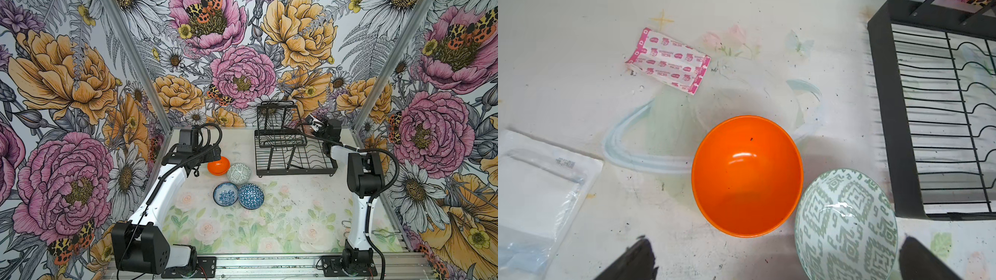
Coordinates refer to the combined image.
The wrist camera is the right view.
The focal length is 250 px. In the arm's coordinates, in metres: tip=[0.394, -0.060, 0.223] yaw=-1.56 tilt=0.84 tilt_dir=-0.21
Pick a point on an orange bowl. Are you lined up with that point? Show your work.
Orange bowl: pixel (746, 175)
Where the gripper would land, going straight down: (735, 227)
Error right in the image ≈ 0.014 m
Error up in the image ≈ 0.052 m
Image right, in the arm's axes = (cos(yaw), sin(yaw)) = (cos(-1.56), sin(-1.56)) = (0.011, -1.000)
Image up, in the arm's axes = (-sin(yaw), cos(yaw)) = (1.000, 0.011)
Move = error right × image right + error up × image up = 0.014 × (0.011, -1.000) + 0.052 × (1.000, 0.011) = (0.052, -0.013) m
Target = tip + move = (0.394, -0.060) + (0.052, -0.013) = (0.446, -0.073) m
Length of the move = √(0.052² + (-0.013)²) = 0.054 m
Lined up (within 0.02 m)? 0.054 ≥ 0.02, so no
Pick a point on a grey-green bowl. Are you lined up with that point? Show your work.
Grey-green bowl: pixel (845, 232)
Where the gripper would land, going straight down: (735, 227)
Error right in the image ≈ 0.140 m
Error up in the image ≈ -0.012 m
Image right, in the arm's axes = (cos(yaw), sin(yaw)) = (cos(-1.56), sin(-1.56)) = (0.011, -1.000)
Image up, in the arm's axes = (-sin(yaw), cos(yaw)) = (1.000, 0.011)
Move = error right × image right + error up × image up = 0.140 × (0.011, -1.000) + (-0.012) × (1.000, 0.011) = (-0.010, -0.140) m
Target = tip + move = (0.394, -0.060) + (-0.010, -0.140) = (0.384, -0.200) m
Length of the move = √((-0.010)² + (-0.140)²) = 0.140 m
Lined up (within 0.02 m)? 0.140 ≥ 0.02, so no
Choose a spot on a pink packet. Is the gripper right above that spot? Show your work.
Pink packet: pixel (669, 60)
Where the gripper would land, going straight down: (735, 227)
Error right in the image ≈ -0.090 m
Error up in the image ≈ 0.184 m
Image right, in the arm's axes = (cos(yaw), sin(yaw)) = (cos(-1.56), sin(-1.56)) = (0.011, -1.000)
Image up, in the arm's axes = (-sin(yaw), cos(yaw)) = (1.000, 0.011)
Move = error right × image right + error up × image up = -0.090 × (0.011, -1.000) + 0.184 × (1.000, 0.011) = (0.183, 0.092) m
Target = tip + move = (0.394, -0.060) + (0.183, 0.092) = (0.577, 0.032) m
Length of the move = √(0.183² + 0.092²) = 0.205 m
Lined up (within 0.02 m)? 0.205 ≥ 0.02, so no
